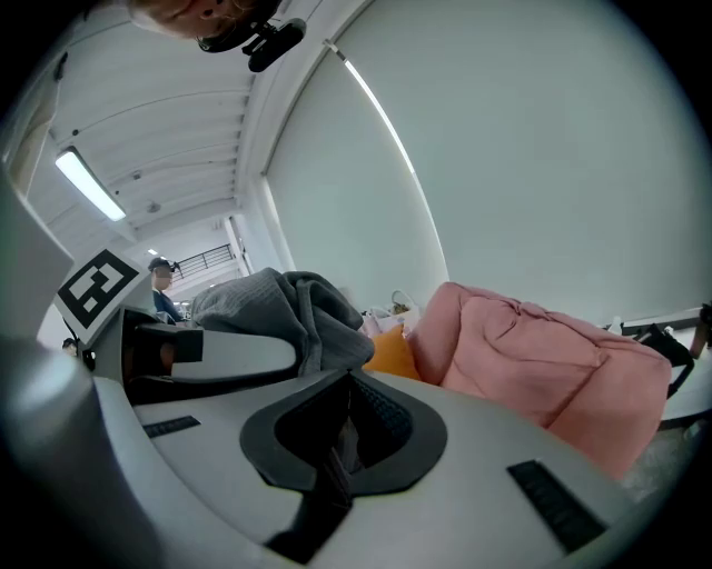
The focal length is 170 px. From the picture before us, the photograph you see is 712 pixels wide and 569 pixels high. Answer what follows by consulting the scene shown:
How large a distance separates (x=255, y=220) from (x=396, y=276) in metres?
2.051

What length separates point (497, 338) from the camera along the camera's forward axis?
28.8 centimetres

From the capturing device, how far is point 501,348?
277mm

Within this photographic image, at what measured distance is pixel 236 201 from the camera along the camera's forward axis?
2272mm

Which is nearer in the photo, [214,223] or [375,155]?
[375,155]

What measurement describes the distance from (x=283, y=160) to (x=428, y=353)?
1961mm

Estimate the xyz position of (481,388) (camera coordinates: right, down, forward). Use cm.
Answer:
(31.2, 25.7, 31.7)

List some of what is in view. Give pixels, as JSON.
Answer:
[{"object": "seat", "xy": [535, 345]}, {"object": "cloth", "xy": [277, 306]}]

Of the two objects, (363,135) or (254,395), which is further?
(363,135)

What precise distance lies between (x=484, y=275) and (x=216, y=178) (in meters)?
3.025

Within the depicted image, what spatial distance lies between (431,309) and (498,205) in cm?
51.5

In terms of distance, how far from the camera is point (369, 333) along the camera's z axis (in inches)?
44.80

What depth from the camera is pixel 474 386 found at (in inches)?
13.56

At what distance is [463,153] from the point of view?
51.6 cm

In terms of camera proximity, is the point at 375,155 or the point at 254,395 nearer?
the point at 254,395

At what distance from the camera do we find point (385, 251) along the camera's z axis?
1.034 meters

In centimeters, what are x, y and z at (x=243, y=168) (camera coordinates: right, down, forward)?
(-139.5, -145.1, 161.3)

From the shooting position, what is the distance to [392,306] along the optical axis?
3.766 ft
